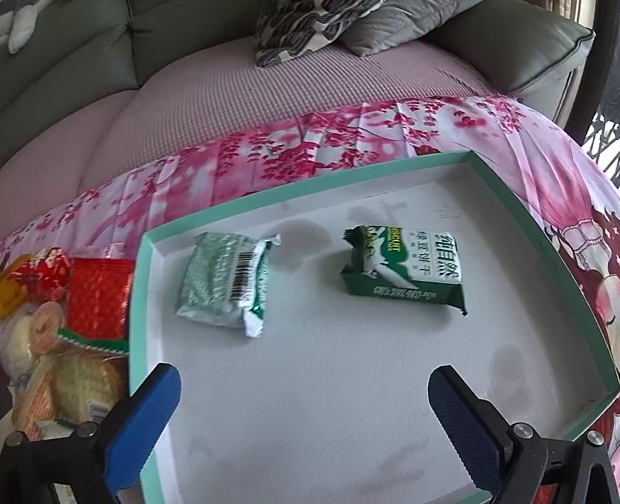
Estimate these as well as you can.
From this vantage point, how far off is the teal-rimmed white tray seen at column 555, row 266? about 162mm
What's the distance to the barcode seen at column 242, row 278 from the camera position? about 177mm
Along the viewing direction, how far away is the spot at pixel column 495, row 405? about 137mm
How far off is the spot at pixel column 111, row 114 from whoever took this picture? about 592mm
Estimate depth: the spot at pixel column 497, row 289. about 180mm
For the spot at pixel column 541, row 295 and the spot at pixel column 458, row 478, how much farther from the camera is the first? about 53mm
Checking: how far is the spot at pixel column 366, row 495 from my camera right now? about 120mm
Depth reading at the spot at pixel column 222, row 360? about 176mm
